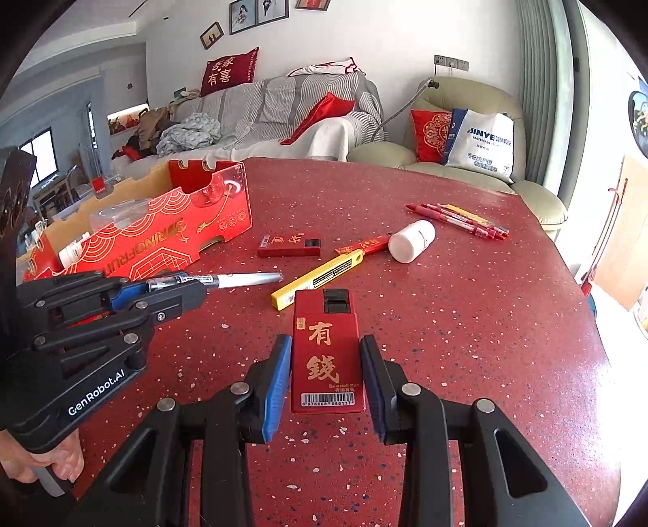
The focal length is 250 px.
- What's the spatial distance between the point at (146, 330) and the point at (310, 339)? (Unit: centimetres)
- 8.2 cm.
- Which is the closer of the two, the point at (314, 478) or the point at (250, 387)?
- The point at (250, 387).
- distance the point at (456, 272) and the red pack at (326, 357)
(Unit: centimetres)
- 19.5 cm.
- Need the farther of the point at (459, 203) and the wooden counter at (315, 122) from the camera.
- I can't see the wooden counter here.
- Tell me if the red speckled counter at (466, 324) is beyond 10 cm from the camera. Answer yes or no.
- Yes.
